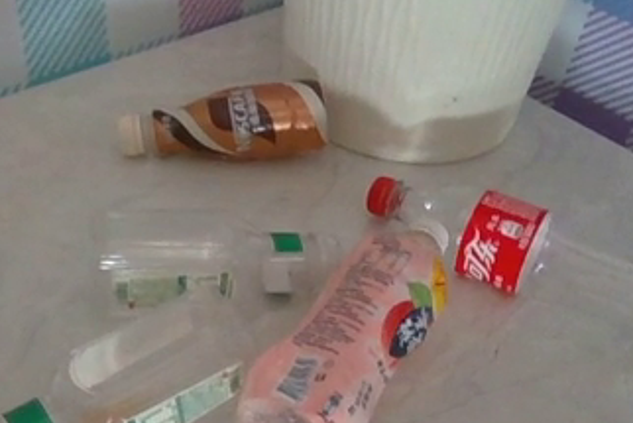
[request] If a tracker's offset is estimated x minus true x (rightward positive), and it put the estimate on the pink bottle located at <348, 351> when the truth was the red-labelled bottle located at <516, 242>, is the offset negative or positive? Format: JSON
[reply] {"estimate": "negative"}
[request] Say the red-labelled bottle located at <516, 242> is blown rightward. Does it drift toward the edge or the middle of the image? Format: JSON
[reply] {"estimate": "the edge"}
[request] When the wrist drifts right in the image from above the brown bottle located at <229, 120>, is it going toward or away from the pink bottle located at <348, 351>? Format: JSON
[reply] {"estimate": "toward"}
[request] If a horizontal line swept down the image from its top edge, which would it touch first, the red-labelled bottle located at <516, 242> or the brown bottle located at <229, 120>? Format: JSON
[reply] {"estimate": "the brown bottle"}
